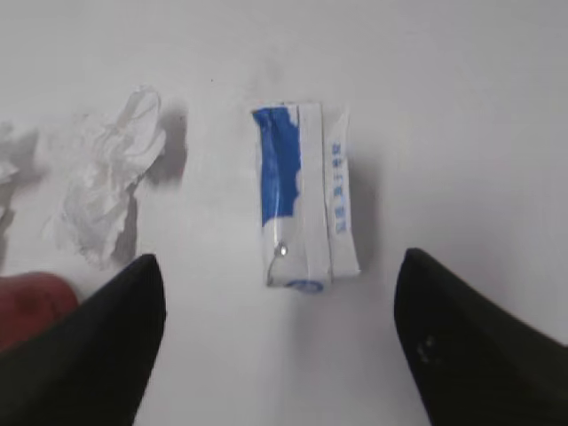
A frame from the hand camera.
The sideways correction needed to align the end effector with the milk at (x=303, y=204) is 0.8 centimeters right.
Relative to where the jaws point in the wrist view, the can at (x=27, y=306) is 6.1 centimeters down.
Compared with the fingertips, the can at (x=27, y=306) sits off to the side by 12.1 centimeters left.
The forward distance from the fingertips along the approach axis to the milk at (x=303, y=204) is 3.7 centimeters.
